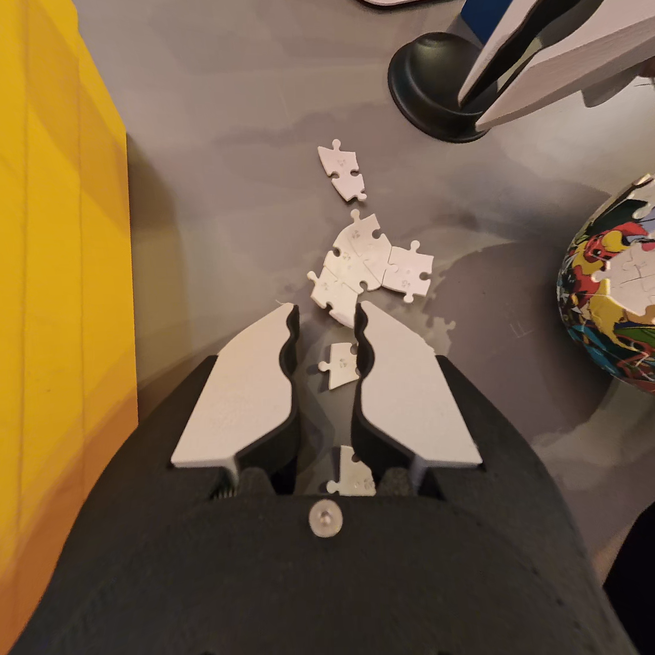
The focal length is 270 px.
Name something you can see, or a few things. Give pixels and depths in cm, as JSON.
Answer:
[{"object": "grey table", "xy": [212, 106], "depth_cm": 17.4}, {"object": "yellow box", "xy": [53, 283], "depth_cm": 8.0}, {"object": "black round stand", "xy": [425, 81], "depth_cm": 19.3}, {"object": "partly built puzzle ball", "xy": [616, 294], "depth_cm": 12.8}]

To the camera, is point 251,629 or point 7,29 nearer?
point 251,629

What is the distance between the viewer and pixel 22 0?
0.260 ft

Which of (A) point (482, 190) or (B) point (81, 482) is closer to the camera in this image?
(B) point (81, 482)

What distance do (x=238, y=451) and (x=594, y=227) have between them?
195 millimetres

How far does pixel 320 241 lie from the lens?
0.171m

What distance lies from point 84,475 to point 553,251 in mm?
287

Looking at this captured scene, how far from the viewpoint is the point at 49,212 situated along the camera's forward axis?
82mm

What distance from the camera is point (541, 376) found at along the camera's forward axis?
0.181 m

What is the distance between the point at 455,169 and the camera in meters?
0.200

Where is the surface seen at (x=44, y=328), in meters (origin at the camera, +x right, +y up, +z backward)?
(-0.077, 0.000, -0.075)

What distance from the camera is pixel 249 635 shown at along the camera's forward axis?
0.122ft

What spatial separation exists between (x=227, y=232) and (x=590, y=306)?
0.198 metres

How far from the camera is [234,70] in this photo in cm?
18.2

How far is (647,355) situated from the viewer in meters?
0.124

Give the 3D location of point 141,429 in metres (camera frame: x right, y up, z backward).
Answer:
(-0.046, -0.025, -0.069)

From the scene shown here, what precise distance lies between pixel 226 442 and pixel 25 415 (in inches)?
1.90

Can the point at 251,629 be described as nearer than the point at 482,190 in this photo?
Yes
